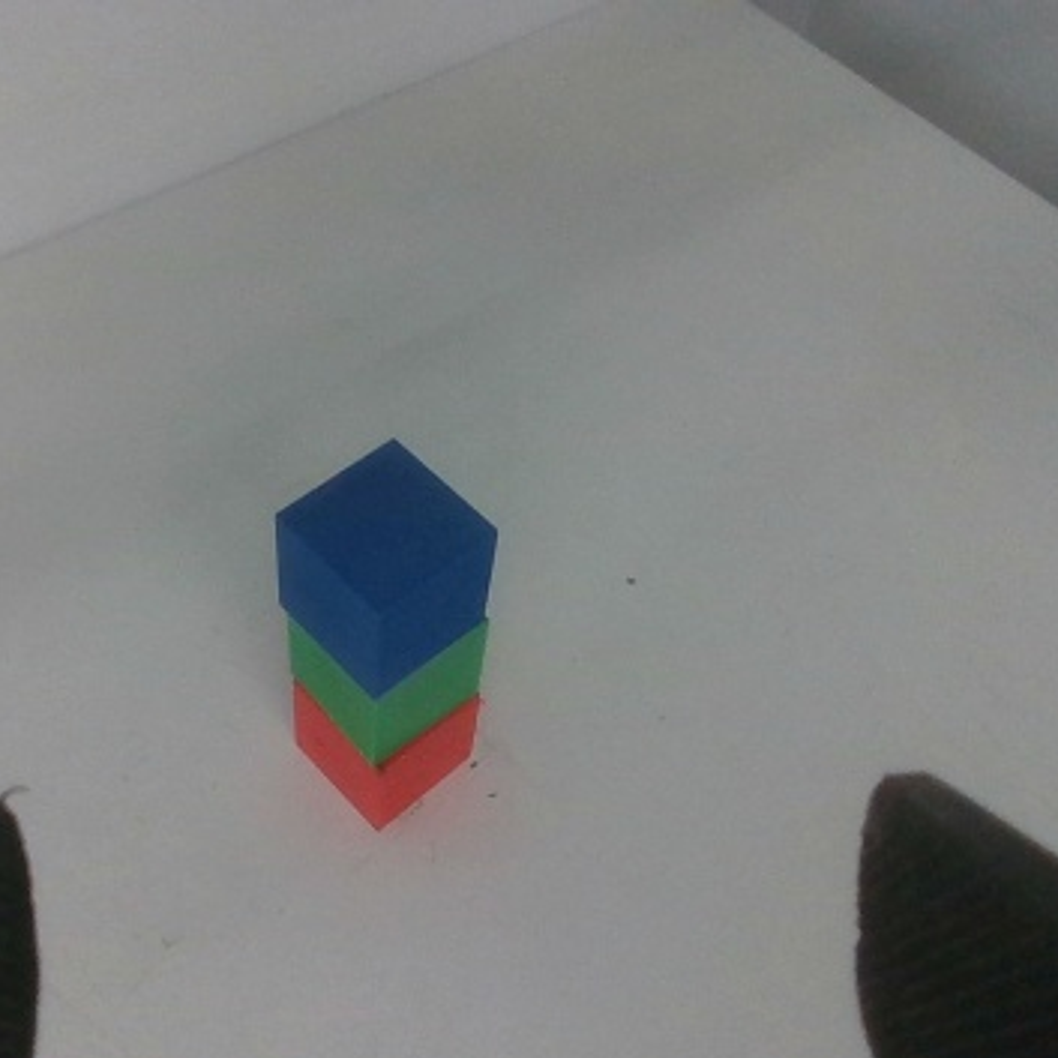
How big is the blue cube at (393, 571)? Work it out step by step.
Actual span ~ 6.6 cm
Edges: (314, 492), (458, 636)
Span in the image = sqrt((458 - 314)**2 + (636 - 492)**2) = 204 px
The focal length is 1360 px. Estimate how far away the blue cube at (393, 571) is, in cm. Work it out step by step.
Distance = focal length * actual span / span in the image = 1360 * 6.6 / 204 = 44.0 cm
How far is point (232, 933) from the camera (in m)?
0.498
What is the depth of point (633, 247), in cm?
73.5
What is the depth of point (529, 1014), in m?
0.484
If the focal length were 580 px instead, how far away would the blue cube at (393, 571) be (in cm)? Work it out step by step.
Distance = focal length * actual span / span in the image = 580 * 6.6 / 204 = 18.8 cm
